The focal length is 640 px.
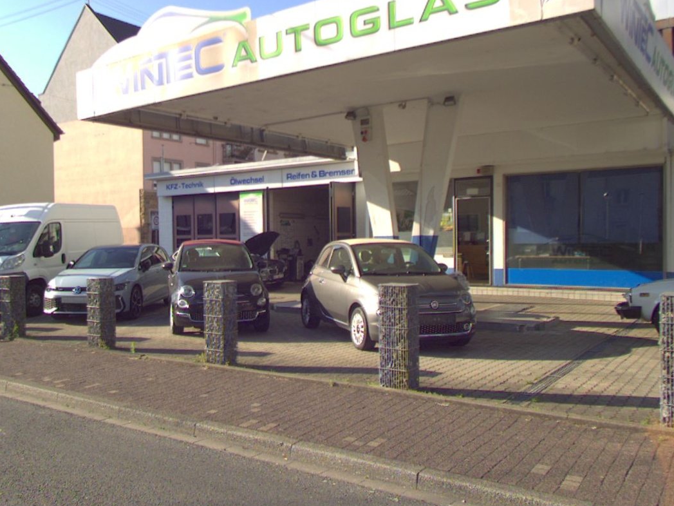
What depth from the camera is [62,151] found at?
43612 millimetres

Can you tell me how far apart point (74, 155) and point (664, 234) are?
124 ft

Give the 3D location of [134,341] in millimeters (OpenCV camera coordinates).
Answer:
(-3117, 1337, 9555)

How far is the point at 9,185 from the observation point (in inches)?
1235

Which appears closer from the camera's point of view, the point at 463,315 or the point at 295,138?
the point at 463,315

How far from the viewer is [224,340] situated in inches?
296

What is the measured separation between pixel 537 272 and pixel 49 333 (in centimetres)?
1180

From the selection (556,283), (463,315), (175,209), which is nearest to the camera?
(463,315)

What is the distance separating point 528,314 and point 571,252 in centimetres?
518

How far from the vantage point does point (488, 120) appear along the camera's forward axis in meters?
14.8

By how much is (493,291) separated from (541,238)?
1734 mm

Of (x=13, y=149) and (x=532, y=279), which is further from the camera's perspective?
(x=13, y=149)

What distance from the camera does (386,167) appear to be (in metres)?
12.6

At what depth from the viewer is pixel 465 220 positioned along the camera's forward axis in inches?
912

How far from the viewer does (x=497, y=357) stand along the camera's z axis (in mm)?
8368

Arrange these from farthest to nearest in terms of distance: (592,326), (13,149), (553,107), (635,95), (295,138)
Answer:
(13,149)
(295,138)
(553,107)
(635,95)
(592,326)

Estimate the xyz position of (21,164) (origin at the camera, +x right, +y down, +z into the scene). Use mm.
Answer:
(-16763, -4572, 31995)

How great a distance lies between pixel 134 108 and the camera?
9.88 m

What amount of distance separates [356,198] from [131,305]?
32.5 ft

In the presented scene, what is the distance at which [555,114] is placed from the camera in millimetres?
14521

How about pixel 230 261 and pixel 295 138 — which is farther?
pixel 295 138

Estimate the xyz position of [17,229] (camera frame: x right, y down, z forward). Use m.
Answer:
(-7.48, -0.54, 14.08)

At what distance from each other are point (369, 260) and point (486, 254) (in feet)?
34.1
